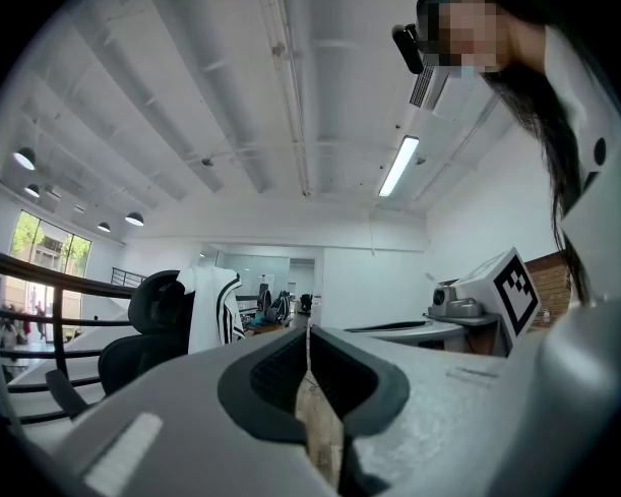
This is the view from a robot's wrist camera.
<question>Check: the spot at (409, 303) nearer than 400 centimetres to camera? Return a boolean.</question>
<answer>True</answer>
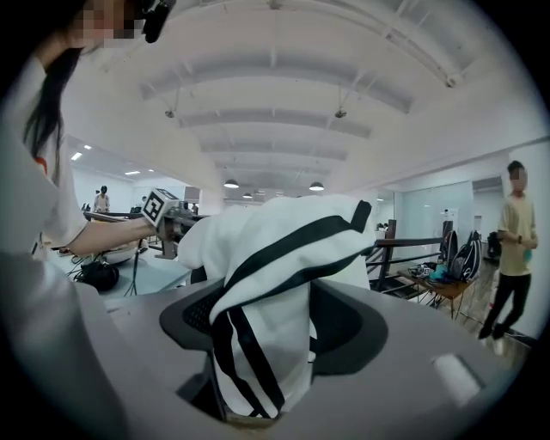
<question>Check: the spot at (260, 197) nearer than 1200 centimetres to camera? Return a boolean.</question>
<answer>True</answer>
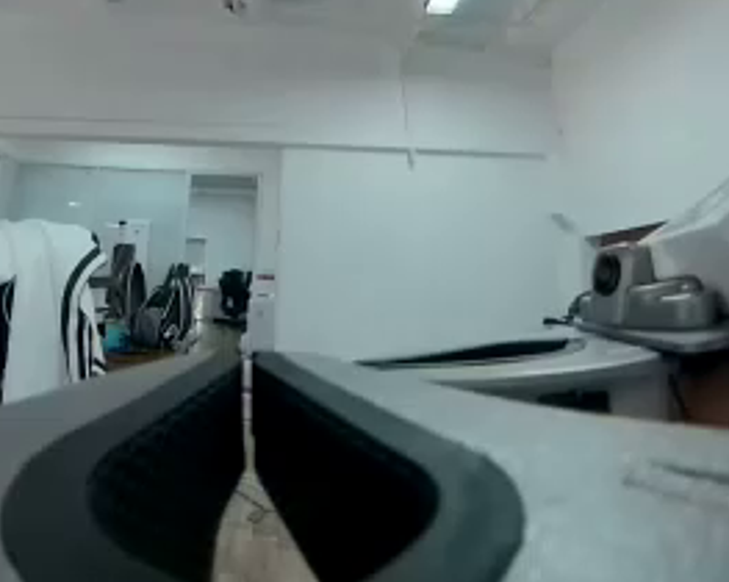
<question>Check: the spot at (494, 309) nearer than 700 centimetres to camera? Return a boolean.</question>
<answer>True</answer>
